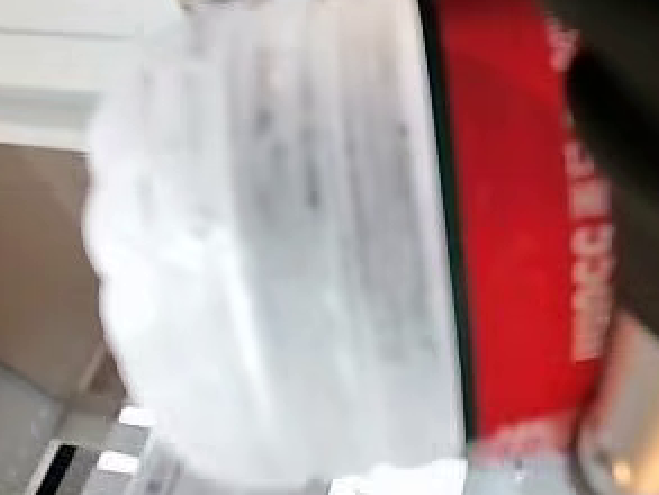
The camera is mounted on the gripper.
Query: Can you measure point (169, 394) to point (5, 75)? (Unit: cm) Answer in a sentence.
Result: Measured in 3D, the distance from point (169, 394) to point (5, 75) is 41.2cm.
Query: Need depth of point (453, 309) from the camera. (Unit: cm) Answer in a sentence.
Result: The camera is separated from point (453, 309) by 8.4cm.
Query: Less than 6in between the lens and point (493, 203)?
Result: yes
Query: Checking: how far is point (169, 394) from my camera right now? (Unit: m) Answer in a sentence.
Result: In camera coordinates, point (169, 394) has a depth of 0.091m.
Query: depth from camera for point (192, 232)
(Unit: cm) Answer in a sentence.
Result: Relative to the camera, point (192, 232) sits at a depth of 8.4cm.
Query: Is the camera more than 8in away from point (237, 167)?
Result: no
